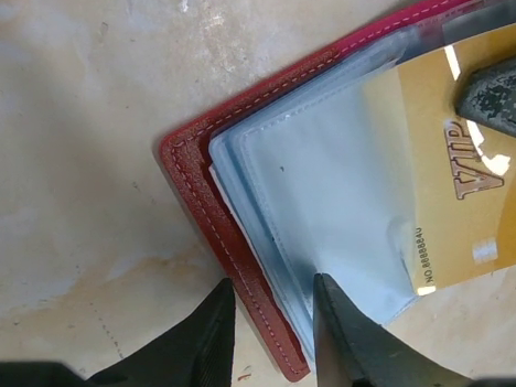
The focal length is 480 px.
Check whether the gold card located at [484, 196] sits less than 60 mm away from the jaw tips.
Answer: no
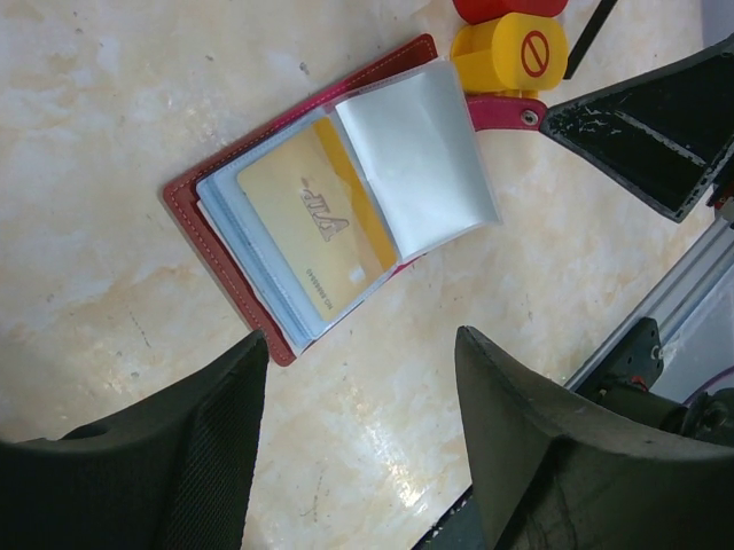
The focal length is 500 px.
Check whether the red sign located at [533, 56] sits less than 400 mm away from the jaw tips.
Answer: yes
